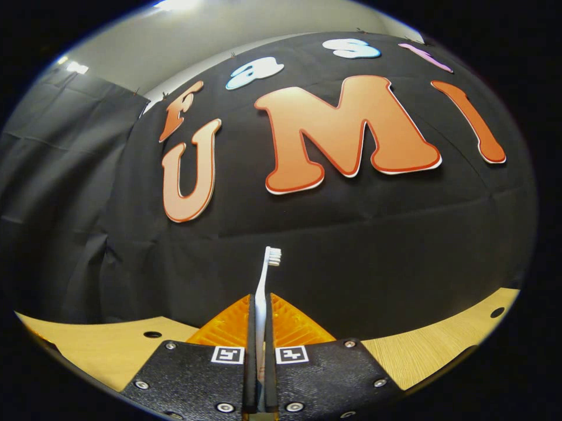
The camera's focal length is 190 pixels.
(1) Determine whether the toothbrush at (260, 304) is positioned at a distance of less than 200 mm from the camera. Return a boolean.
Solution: true
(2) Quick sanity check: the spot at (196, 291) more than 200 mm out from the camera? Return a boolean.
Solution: true
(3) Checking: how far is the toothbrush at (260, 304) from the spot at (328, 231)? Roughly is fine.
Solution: roughly 222 mm
